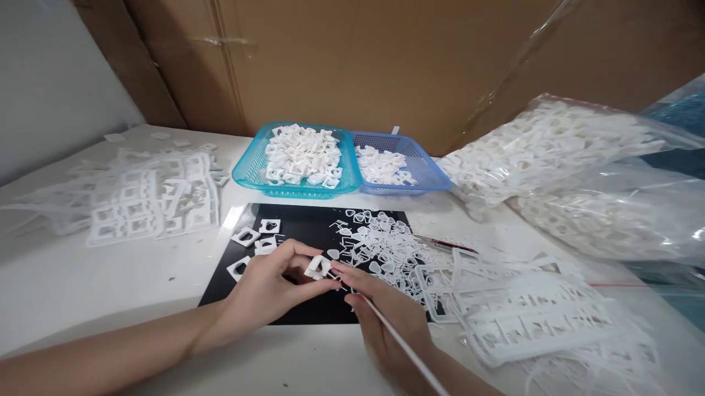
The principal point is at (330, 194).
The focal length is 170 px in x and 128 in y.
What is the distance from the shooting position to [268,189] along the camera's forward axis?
280 millimetres

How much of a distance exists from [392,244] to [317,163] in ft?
0.81

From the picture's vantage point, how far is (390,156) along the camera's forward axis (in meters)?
0.46

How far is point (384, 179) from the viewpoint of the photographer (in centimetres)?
38.0

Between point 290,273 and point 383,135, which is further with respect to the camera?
point 383,135

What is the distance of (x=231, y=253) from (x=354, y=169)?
0.27 meters

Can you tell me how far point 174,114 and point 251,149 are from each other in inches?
12.28

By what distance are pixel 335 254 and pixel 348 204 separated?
0.409 ft

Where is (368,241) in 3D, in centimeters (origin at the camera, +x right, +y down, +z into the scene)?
(6.1, 10.2, 27.9)

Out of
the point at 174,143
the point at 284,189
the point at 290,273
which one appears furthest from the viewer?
the point at 174,143

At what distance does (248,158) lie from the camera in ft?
1.01

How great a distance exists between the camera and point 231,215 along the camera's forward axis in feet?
0.94

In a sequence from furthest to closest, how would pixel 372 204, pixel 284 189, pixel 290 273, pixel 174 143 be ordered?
pixel 174 143 → pixel 372 204 → pixel 284 189 → pixel 290 273

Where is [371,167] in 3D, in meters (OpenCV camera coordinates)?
(0.091, -0.081, 0.391)

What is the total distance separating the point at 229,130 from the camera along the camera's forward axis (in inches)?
18.78

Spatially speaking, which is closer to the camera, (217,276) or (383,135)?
(217,276)

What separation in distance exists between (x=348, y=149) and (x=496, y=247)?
375 millimetres

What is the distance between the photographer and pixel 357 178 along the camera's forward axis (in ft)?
1.01

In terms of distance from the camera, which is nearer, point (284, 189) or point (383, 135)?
point (284, 189)

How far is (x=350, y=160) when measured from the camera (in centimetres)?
35.2

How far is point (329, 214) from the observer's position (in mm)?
315

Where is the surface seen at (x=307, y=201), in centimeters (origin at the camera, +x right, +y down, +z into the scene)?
(-4.5, 1.8, 32.5)

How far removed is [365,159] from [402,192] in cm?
13.5
